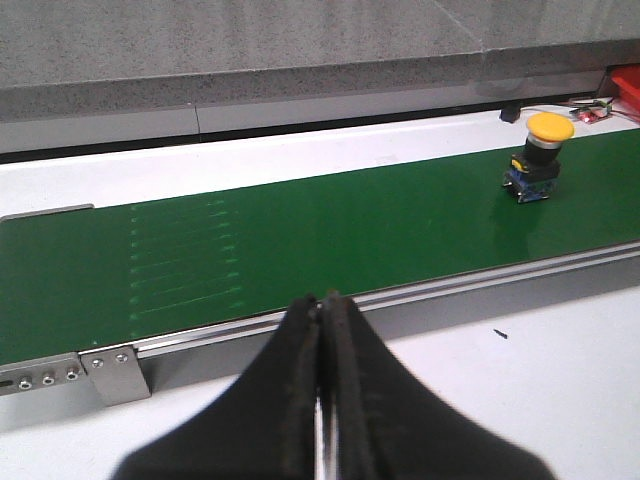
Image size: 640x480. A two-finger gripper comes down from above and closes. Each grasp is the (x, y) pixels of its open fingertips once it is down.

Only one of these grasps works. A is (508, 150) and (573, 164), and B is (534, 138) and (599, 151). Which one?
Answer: A

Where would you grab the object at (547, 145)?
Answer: [[506, 144], [576, 163]]

